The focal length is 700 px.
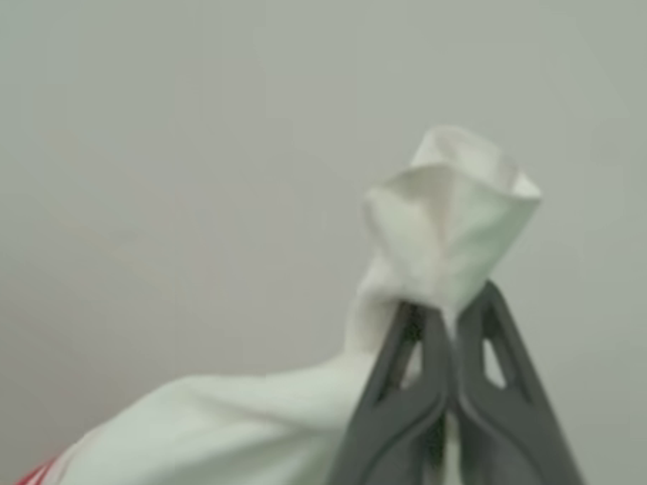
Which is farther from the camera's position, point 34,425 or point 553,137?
point 34,425

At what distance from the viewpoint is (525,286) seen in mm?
344

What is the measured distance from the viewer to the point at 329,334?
1.265 feet

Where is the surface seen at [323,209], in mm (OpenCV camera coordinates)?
(1, -18, 375)

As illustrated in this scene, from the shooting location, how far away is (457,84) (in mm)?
346

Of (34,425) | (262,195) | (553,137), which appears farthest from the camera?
(34,425)

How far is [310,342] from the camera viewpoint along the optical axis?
1.275 ft

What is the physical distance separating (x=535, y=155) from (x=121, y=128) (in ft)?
0.75

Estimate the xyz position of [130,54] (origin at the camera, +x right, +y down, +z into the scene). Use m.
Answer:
(-0.104, -0.103, 0.407)

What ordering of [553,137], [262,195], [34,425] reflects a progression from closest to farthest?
1. [553,137]
2. [262,195]
3. [34,425]

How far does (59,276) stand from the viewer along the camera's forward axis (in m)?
0.43

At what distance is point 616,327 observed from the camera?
1.080 ft

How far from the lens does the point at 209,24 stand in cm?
38.8

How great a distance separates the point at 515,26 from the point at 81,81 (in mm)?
243

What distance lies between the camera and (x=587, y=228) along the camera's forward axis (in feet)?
1.08

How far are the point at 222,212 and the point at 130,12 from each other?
4.77 inches

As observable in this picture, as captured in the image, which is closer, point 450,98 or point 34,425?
point 450,98

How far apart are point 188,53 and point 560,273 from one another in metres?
0.23

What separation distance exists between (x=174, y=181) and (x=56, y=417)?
168mm

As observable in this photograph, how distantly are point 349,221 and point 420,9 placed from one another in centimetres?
11.4

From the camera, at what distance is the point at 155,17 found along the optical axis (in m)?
0.40

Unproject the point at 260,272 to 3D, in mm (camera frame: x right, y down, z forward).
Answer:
(-33, 16, 389)

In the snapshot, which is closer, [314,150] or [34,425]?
[314,150]
